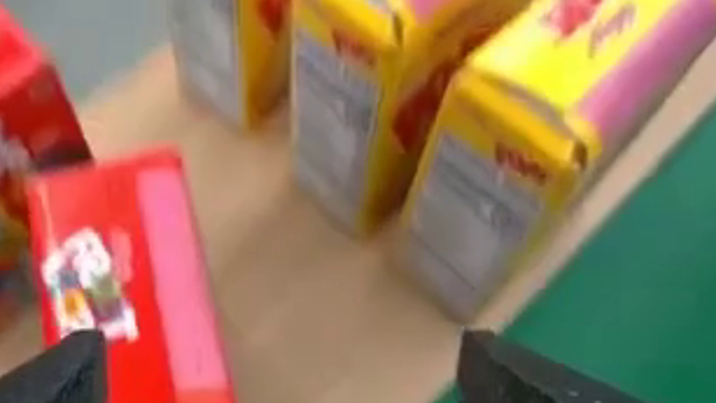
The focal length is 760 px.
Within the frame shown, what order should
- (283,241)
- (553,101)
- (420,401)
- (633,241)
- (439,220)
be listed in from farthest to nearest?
(633,241) → (283,241) → (420,401) → (439,220) → (553,101)

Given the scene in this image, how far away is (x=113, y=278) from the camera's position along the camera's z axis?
0.166 m

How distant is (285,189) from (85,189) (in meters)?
0.149

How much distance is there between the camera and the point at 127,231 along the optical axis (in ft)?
0.561

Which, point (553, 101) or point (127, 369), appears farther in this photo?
point (553, 101)

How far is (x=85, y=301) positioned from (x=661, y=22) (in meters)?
0.159

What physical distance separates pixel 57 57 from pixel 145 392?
4.988 ft

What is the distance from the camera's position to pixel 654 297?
0.475 metres

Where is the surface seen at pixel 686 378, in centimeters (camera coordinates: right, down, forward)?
(17.9, 9.9, 45.5)

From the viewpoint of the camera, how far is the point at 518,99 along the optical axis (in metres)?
0.197

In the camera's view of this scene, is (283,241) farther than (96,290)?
Yes

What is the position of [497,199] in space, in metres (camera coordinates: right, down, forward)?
(0.038, 0.000, 0.224)

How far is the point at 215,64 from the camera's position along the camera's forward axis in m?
0.296

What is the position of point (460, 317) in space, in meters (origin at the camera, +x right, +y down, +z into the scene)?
(0.037, 0.044, 0.295)

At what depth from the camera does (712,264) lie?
1.602 ft

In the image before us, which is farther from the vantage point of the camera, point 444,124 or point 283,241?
point 283,241

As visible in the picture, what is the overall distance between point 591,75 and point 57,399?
159 millimetres

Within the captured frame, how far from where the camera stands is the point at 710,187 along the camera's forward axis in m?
0.513

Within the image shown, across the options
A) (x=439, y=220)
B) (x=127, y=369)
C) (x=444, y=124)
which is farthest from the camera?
(x=439, y=220)

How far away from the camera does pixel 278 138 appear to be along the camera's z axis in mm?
329

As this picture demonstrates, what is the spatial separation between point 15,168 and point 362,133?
10.9cm

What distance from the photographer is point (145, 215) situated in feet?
0.568
